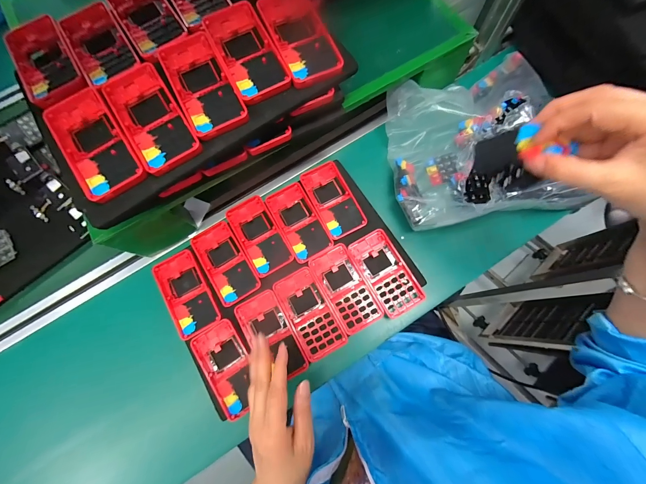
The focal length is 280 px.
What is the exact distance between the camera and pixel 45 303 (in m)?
0.435

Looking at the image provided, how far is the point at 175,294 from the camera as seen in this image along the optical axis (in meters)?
0.420

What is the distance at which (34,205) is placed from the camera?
46.1 cm

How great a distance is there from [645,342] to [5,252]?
850mm

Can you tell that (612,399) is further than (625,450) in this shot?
Yes

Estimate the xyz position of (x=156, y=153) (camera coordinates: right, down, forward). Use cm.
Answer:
(-18.2, -9.8, 30.3)

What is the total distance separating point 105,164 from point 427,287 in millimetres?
468

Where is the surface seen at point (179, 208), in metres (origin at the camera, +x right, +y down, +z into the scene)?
(-0.232, -0.054, 0.447)

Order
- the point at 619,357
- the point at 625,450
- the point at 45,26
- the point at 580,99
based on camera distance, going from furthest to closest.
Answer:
the point at 45,26, the point at 619,357, the point at 580,99, the point at 625,450

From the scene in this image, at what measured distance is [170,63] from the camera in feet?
1.059

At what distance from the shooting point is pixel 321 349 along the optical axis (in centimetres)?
39.1

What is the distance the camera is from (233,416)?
0.369 m

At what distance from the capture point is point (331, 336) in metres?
0.393

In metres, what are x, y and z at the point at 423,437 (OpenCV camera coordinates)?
(0.098, 0.190, 0.269)

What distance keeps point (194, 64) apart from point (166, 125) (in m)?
0.090

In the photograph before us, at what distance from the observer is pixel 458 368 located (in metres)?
0.442

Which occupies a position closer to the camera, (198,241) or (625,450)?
(625,450)

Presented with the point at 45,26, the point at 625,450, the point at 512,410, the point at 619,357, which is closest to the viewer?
the point at 625,450

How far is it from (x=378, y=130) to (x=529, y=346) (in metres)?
0.687

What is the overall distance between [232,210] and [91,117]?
198mm

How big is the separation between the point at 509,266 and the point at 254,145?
1.330m

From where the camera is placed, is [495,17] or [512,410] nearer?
[512,410]

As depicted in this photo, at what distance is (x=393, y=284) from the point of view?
407mm
